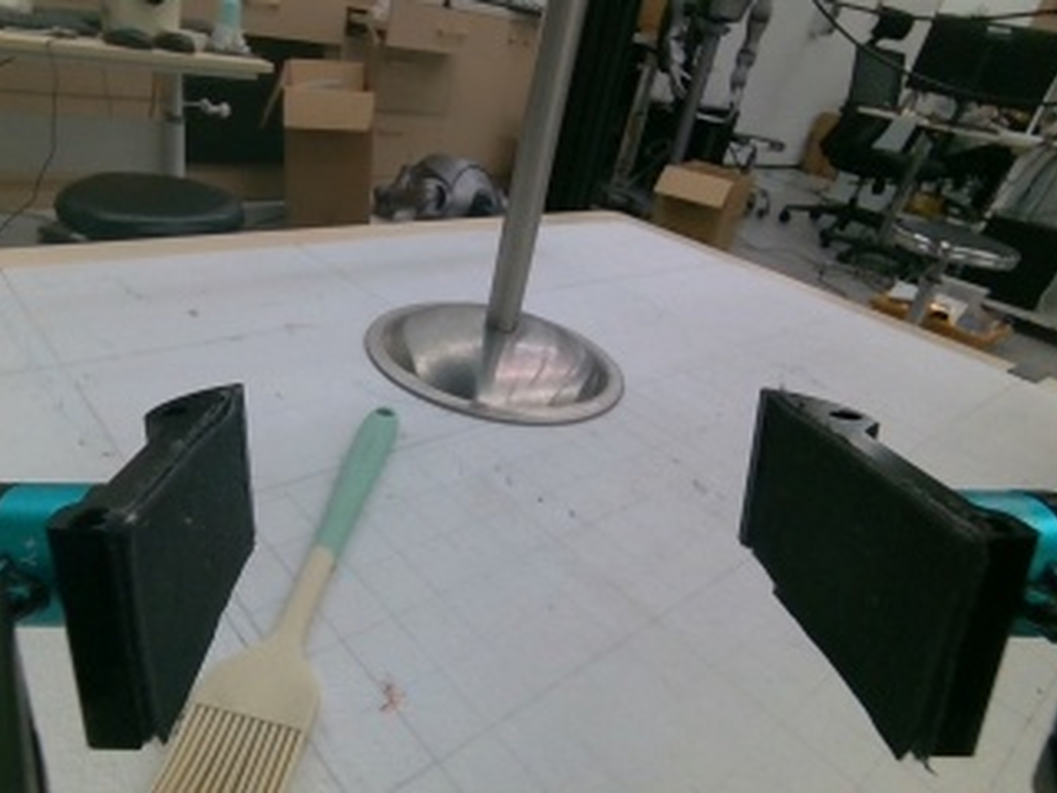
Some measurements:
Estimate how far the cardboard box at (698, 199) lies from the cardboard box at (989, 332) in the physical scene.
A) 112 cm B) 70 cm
A
